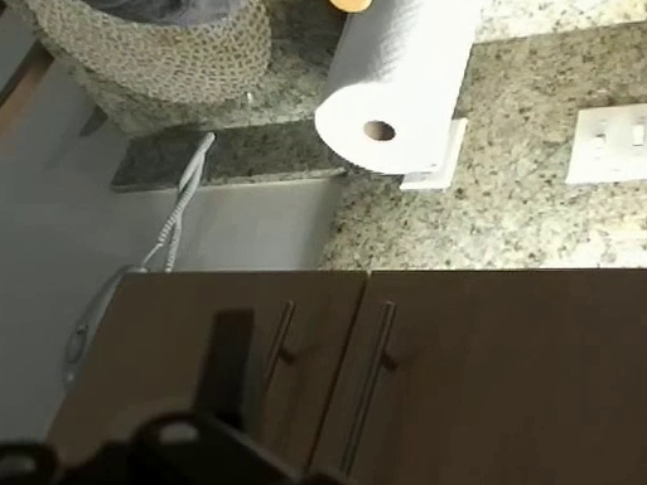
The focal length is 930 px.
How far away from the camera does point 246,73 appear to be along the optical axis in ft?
4.390

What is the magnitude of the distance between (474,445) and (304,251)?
2.143 ft

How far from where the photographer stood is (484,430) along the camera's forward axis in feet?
2.073

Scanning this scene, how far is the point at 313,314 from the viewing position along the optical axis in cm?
76.3

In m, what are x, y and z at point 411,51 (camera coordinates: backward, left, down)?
(-1.082, -0.103, -0.224)

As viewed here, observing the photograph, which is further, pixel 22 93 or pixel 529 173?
pixel 22 93

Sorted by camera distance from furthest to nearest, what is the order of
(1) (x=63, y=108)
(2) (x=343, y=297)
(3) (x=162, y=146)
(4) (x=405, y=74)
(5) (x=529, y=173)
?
(1) (x=63, y=108), (3) (x=162, y=146), (5) (x=529, y=173), (4) (x=405, y=74), (2) (x=343, y=297)

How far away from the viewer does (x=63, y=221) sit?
1565 mm

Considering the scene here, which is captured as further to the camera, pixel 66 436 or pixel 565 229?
pixel 565 229

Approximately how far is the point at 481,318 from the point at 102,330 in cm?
37.6

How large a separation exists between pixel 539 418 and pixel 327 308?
0.212 m

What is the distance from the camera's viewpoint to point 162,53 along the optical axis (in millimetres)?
1354

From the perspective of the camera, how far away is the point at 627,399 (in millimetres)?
600

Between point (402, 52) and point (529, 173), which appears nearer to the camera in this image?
point (402, 52)

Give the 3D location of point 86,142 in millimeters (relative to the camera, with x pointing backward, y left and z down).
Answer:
(-1675, 425, -179)

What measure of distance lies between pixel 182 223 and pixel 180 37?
0.278m

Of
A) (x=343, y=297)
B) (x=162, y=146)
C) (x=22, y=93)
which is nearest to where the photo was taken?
(x=343, y=297)

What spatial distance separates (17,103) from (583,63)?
973 mm

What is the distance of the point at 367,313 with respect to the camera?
0.738 metres

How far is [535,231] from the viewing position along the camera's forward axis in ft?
3.592

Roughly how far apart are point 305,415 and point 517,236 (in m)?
0.490

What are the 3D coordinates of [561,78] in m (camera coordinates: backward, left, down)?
(-1.218, -0.315, -0.216)

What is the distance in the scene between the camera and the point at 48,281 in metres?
1.491
